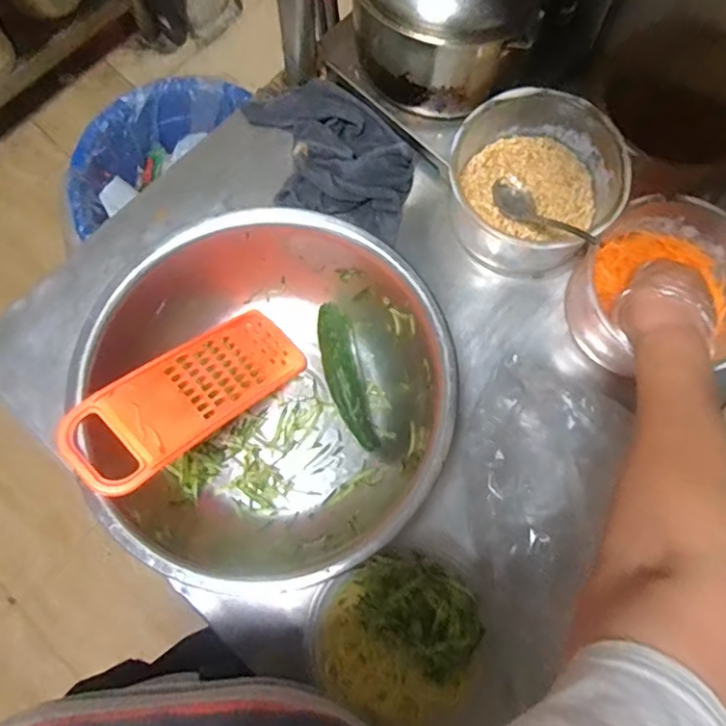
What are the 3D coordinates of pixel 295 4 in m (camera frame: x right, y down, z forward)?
(-0.072, -0.381, 0.613)

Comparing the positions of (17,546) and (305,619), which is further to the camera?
(17,546)

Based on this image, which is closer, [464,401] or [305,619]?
[305,619]

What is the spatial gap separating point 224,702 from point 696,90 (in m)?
0.76

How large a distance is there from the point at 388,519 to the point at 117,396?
259 millimetres

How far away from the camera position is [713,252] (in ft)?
2.00

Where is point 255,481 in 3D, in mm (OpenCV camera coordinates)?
(-112, 124, 601)

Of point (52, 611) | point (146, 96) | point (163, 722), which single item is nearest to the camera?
point (163, 722)

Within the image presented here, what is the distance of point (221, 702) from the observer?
13.36 inches

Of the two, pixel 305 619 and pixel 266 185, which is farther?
pixel 266 185

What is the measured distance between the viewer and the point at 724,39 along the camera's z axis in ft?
2.02

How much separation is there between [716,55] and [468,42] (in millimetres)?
282

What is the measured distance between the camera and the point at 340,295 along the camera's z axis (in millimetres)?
627

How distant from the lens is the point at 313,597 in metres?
0.54

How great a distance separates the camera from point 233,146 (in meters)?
0.70

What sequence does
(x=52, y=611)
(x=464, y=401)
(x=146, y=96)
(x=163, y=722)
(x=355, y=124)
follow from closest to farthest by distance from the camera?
(x=163, y=722)
(x=464, y=401)
(x=355, y=124)
(x=146, y=96)
(x=52, y=611)

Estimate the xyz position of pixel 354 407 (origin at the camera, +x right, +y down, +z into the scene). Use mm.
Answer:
(-8, 45, 586)

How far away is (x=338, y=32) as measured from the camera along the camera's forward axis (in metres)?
0.73

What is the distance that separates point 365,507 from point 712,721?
1.139 ft

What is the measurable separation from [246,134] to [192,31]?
131.2 cm

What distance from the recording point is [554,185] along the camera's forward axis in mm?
646

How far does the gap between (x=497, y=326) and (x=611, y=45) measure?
36.6 cm

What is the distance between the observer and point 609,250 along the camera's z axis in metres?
0.62
